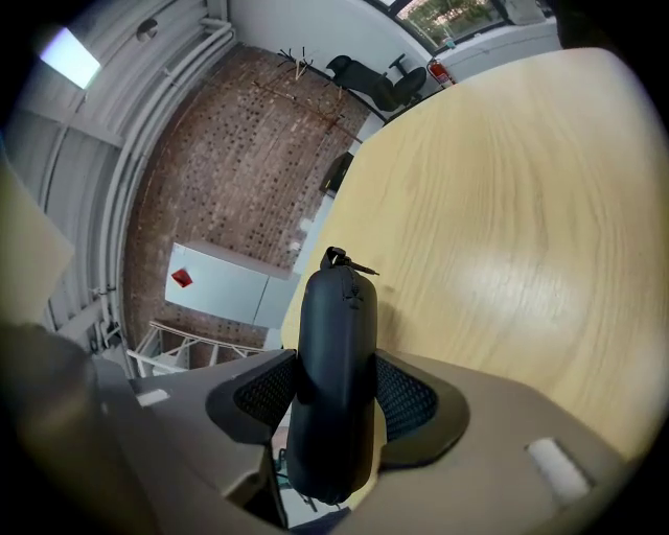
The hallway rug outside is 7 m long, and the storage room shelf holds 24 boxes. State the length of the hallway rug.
The hallway rug is 7 m long.

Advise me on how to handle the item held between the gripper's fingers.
Grip gently around its middle.

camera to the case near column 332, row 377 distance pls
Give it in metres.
0.076

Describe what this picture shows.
A gripper holds a dark zippered case beside a light wooden table in a room with a brick wall, an office chair and a window.

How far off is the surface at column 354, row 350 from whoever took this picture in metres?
0.082

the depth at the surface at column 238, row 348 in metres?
1.887

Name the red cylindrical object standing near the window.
It is a fire extinguisher.

